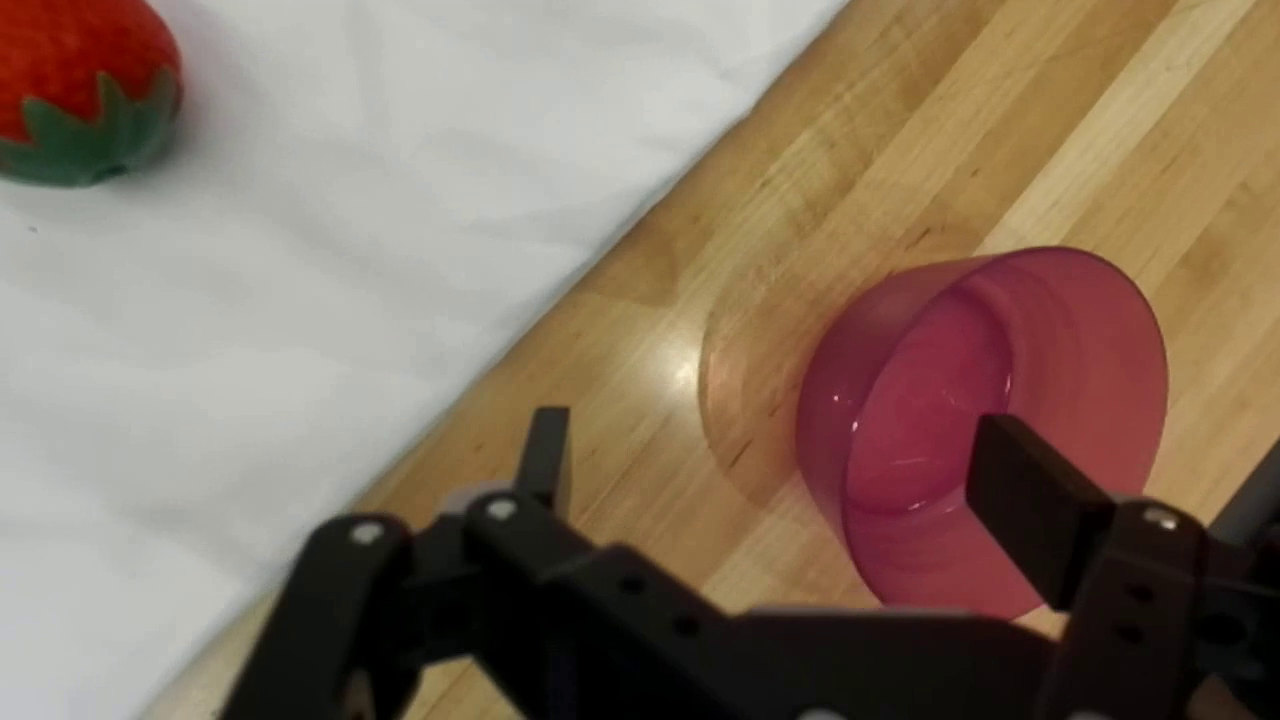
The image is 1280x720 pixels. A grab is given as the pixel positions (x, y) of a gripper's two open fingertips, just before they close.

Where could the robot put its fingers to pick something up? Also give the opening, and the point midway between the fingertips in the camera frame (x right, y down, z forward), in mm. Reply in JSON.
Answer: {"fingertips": [[987, 309], [1005, 201]], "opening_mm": 35, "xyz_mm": [115, -33, 236]}

